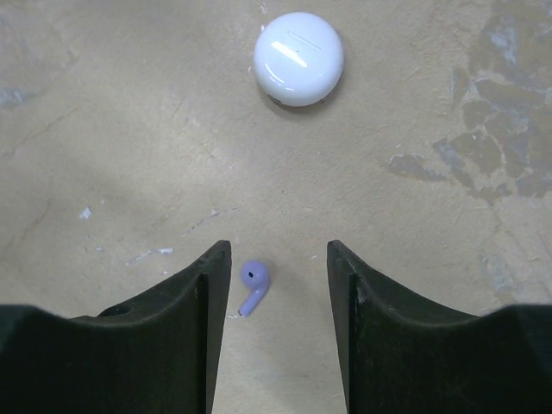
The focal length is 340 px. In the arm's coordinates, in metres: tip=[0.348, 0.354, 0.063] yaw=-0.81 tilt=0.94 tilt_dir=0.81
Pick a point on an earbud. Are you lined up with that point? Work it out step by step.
Earbud: pixel (255, 278)
Going straight down, the gripper lands at: (285, 242)
Error right in the image ≈ -0.016 m
Error up in the image ≈ -0.019 m
Image right, in the arm's axes = (cos(yaw), sin(yaw)) = (cos(-0.81), sin(-0.81)) = (0.689, -0.724)
Image up, in the arm's axes = (-sin(yaw), cos(yaw)) = (0.724, 0.689)
Move = error right × image right + error up × image up = -0.016 × (0.689, -0.724) + (-0.019) × (0.724, 0.689) = (-0.025, -0.002) m
Target = tip + move = (0.348, 0.354) + (-0.025, -0.002) = (0.323, 0.352) m
Distance to move = √((-0.025)² + (-0.002)²) = 0.025 m
Lined up (within 0.02 m)? 0.025 ≥ 0.02, so no
